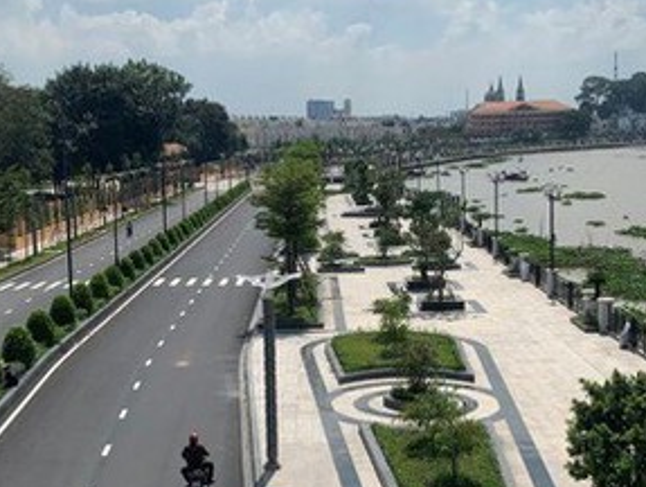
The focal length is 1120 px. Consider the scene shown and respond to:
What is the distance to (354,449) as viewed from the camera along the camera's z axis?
80.4 ft

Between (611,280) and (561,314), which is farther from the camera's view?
(611,280)

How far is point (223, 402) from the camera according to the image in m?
29.6

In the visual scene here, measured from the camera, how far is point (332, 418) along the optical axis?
27387 millimetres

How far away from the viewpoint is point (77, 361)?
34.8m

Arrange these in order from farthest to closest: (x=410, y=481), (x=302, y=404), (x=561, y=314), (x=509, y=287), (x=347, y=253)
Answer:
(x=347, y=253), (x=509, y=287), (x=561, y=314), (x=302, y=404), (x=410, y=481)

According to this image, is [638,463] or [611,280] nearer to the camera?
[638,463]

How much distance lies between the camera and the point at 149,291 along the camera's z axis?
51.1 m

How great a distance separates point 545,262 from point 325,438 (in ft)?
132

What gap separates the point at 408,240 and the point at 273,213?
1918 cm

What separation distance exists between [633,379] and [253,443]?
12.3 m

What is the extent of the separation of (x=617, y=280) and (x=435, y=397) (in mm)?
37361

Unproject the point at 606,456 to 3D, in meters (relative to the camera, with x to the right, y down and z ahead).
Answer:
(3.41, 2.57, 13.64)

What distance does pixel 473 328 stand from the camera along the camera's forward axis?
131ft

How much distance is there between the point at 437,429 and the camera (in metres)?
23.4

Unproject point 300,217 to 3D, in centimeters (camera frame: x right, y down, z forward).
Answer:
(-95, -106, 4636)

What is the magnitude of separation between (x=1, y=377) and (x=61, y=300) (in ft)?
30.6

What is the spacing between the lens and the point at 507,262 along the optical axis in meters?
57.8

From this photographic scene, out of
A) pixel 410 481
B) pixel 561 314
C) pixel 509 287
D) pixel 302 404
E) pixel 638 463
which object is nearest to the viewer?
pixel 638 463

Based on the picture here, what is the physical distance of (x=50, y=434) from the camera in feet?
86.4

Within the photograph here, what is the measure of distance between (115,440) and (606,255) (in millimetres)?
48707

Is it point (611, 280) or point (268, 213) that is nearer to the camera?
point (268, 213)

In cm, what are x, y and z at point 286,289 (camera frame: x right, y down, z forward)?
(-149, 190, 4584)
